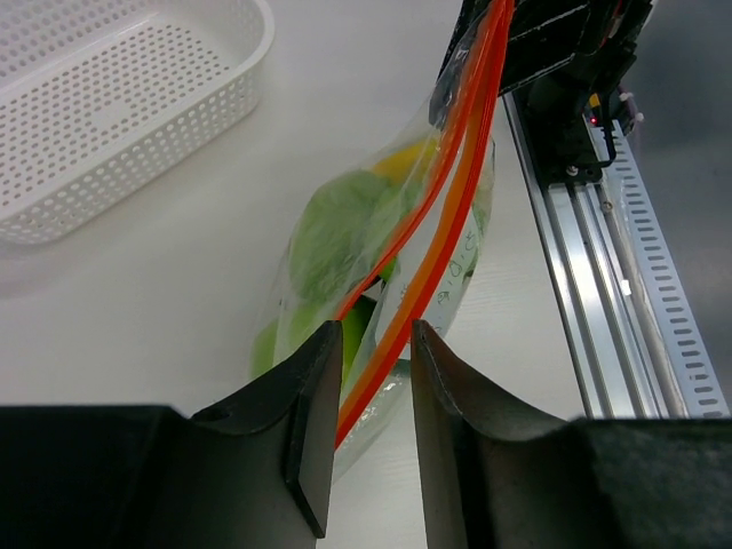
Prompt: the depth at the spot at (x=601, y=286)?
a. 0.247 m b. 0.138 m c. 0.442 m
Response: c

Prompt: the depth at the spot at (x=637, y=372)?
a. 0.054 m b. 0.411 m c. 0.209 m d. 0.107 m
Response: b

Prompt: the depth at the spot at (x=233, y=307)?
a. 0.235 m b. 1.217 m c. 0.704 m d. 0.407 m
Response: d

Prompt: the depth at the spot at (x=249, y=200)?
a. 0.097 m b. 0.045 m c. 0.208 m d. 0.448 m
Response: d

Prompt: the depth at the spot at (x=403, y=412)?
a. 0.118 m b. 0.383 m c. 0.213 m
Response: b

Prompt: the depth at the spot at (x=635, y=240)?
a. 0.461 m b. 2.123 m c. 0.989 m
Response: a

